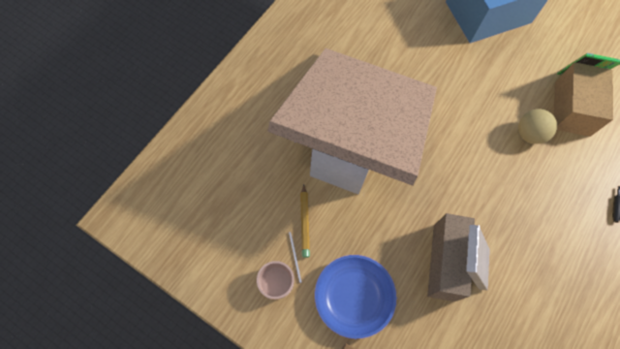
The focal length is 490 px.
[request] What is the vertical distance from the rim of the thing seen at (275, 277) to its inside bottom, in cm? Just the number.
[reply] 2
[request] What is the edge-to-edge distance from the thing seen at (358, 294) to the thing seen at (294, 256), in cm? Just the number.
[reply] 2
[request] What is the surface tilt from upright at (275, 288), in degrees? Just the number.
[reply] 90
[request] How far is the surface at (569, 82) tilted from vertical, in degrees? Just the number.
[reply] 2
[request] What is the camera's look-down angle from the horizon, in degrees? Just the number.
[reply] 69
